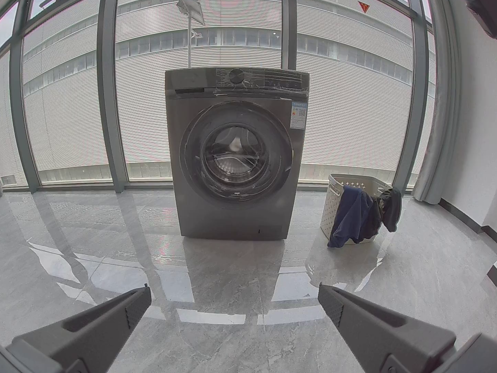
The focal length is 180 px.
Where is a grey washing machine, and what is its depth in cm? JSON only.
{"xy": [236, 123], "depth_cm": 69.4}
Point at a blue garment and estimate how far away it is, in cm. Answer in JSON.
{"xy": [355, 205], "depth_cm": 73.4}
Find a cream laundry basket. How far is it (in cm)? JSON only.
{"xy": [373, 187], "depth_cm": 95.1}
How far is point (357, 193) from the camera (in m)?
0.732
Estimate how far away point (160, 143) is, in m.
1.480
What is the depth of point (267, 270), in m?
0.783
